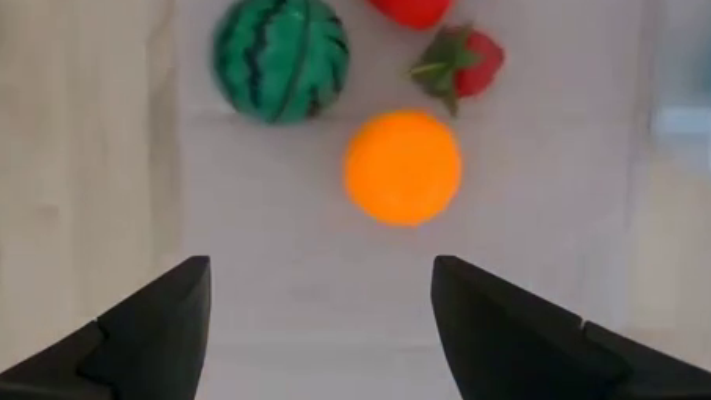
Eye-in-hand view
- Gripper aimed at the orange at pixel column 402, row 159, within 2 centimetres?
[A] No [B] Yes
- [A] No
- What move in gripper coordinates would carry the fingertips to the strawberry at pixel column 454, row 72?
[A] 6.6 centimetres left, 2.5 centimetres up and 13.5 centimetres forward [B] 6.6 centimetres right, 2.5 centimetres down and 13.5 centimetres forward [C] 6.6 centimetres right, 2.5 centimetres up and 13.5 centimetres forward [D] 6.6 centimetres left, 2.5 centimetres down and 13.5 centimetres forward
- [C] 6.6 centimetres right, 2.5 centimetres up and 13.5 centimetres forward
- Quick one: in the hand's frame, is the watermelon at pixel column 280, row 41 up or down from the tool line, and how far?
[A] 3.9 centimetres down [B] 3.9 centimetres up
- [B] 3.9 centimetres up
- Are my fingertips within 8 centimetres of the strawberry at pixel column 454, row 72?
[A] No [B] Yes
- [A] No
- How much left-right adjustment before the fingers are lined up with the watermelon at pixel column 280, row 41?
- 1.1 centimetres left
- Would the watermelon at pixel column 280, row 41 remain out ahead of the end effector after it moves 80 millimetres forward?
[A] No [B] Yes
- [B] Yes
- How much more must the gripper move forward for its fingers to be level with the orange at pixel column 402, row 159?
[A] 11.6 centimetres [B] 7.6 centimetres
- [A] 11.6 centimetres
